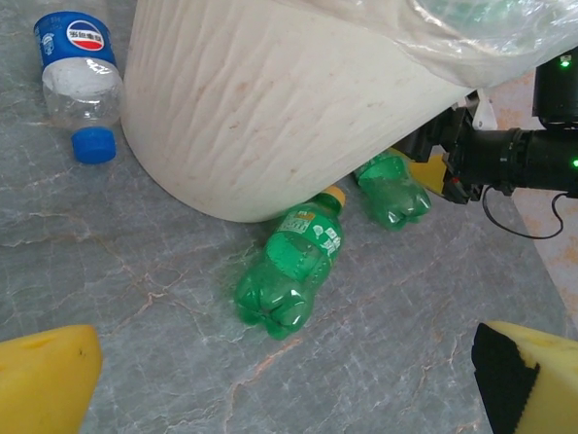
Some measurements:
If y grows downward from the top of the photo, does the blue cap near x=92, y=142 have a bigger y than the green bottle near x=276, y=292?
A: no
B: yes
=> A
To line the green bottle near x=276, y=292 up horizontally with the blue cap near x=92, y=142 in the image, which way should it not slide, left or right?
A: left
B: right
=> B
Scanning the picture left to right like English text, which would you reach first, the green bottle near x=276, y=292 or the blue cap near x=92, y=142?
A: the green bottle
B: the blue cap
=> B
